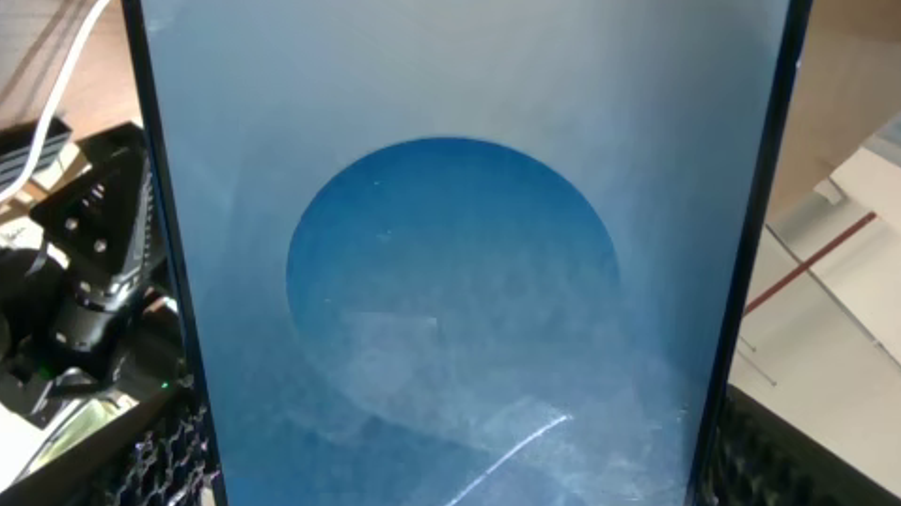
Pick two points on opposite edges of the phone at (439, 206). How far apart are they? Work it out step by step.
True size: about 7.5 cm
Endpoints: (160, 205), (764, 209)
Size in the image = sqrt((764 - 160)^2 + (209 - 205)^2) = 604 px
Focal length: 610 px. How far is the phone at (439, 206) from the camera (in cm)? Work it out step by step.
Distance = focal length * true size / size in the image = 610 * 7.5 / 604 = 7.6 cm
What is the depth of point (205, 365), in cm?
8.5
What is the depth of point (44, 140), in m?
0.604
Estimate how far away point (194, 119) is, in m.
0.073
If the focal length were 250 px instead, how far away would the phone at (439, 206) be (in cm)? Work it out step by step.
Distance = focal length * true size / size in the image = 250 * 7.5 / 604 = 3.1 cm
